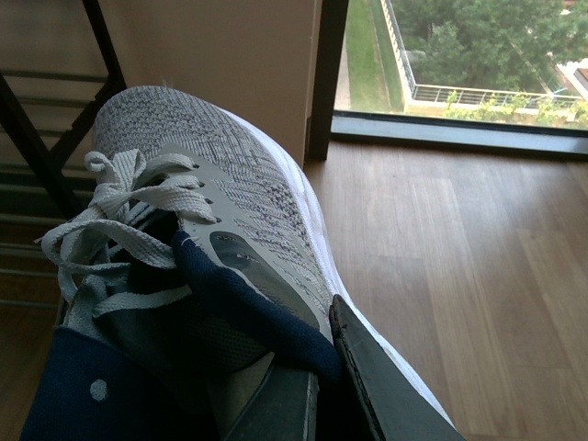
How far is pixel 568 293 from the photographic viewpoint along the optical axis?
0.719 metres

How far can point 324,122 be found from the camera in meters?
0.863

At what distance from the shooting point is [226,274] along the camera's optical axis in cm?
9.9

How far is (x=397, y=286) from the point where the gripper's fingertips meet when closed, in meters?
0.642

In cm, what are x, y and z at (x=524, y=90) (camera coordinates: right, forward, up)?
(59.7, 94.1, 34.9)

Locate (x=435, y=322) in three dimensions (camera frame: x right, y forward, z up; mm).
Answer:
(257, 661, -177)

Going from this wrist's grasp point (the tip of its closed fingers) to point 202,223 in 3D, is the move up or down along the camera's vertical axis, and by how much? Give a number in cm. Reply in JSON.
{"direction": "up", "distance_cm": 2.3}

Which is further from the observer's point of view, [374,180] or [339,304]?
[374,180]

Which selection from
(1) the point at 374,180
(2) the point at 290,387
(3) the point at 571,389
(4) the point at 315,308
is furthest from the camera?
(1) the point at 374,180

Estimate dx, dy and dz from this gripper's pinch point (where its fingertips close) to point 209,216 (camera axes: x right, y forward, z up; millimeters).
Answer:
(-33, 8, 25)

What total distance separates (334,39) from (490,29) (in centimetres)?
40.1

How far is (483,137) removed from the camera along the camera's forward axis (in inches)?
39.74

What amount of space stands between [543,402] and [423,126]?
721 millimetres

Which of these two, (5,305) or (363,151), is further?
(363,151)

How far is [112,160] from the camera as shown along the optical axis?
0.144 m

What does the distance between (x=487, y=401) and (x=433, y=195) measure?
0.464m

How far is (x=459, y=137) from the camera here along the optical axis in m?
1.004

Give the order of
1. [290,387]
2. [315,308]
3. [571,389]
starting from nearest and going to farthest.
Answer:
[290,387] → [315,308] → [571,389]

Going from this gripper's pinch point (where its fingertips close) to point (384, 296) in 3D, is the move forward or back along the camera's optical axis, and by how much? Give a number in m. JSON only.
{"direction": "forward", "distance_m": 0.588}

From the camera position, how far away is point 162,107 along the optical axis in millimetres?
180

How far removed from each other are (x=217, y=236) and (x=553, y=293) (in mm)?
825

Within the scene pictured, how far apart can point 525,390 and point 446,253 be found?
28.0cm

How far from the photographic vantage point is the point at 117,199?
11.7 centimetres

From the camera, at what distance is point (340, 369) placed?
0.071 meters

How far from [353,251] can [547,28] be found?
0.670 meters

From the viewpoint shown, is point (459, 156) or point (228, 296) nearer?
point (228, 296)

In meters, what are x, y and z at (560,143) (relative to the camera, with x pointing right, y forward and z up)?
(0.740, 1.006, 0.225)
